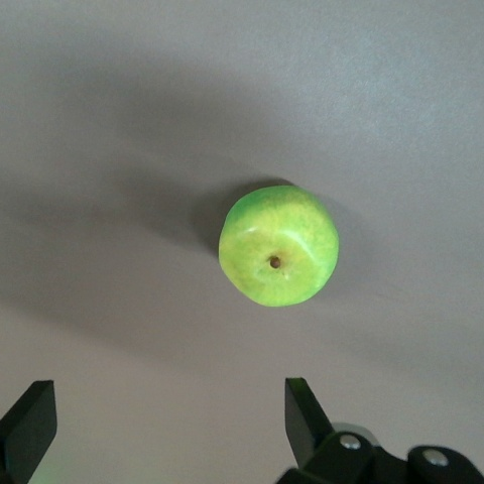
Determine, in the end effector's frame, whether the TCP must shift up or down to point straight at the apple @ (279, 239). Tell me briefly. Move up.
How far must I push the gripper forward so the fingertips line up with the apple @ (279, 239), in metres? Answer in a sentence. In the pointing direction, the distance still to close between the jaws and the apple @ (279, 239) is 0.07 metres.
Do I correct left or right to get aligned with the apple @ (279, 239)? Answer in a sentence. The side of the gripper that the apple @ (279, 239) is on is the right.
